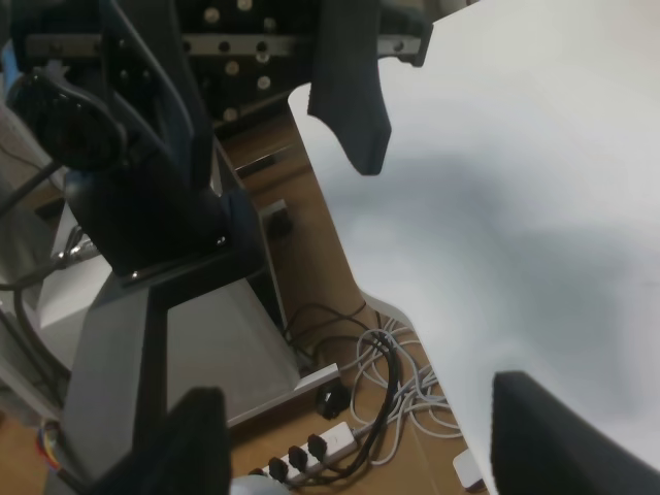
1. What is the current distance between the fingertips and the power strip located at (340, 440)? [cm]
Roughly 3 cm.
